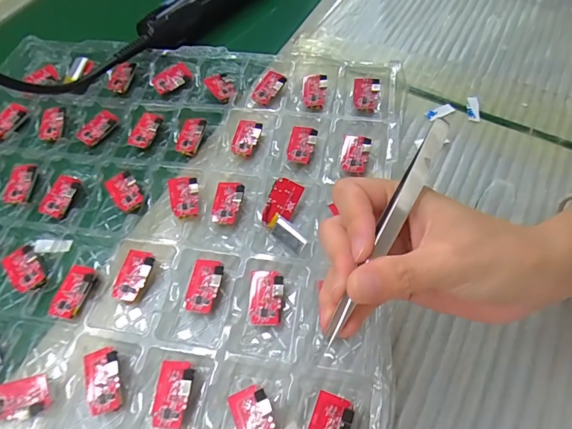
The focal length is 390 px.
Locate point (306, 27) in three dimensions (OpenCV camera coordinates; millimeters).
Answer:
(21, -200, 418)

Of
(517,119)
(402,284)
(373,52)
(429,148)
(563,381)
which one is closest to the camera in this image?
(402,284)

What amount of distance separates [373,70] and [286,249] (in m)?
0.19

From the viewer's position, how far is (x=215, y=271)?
0.860 feet

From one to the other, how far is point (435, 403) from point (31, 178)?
1.103ft

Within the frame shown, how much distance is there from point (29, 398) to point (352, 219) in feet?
0.70

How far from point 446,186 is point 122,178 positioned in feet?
0.84

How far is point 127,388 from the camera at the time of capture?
23.8 cm

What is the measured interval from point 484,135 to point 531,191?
2.53 inches

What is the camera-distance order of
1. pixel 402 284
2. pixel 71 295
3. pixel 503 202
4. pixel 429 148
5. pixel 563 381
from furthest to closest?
1. pixel 503 202
2. pixel 71 295
3. pixel 563 381
4. pixel 429 148
5. pixel 402 284

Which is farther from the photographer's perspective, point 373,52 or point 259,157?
point 373,52

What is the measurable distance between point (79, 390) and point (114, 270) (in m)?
0.08

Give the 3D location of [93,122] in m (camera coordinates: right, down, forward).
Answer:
(-0.170, -0.081, 0.346)

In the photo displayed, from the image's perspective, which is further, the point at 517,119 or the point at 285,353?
the point at 517,119

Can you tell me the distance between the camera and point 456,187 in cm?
30.4

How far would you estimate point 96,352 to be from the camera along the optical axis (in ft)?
0.79

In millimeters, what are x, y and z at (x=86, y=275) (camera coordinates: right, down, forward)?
(-136, 42, 267)

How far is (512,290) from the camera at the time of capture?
175 millimetres

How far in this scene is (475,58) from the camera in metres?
0.37

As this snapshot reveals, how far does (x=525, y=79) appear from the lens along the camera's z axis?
36.1 cm

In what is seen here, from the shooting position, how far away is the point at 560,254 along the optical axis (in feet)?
0.60

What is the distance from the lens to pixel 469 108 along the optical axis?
13.60 inches
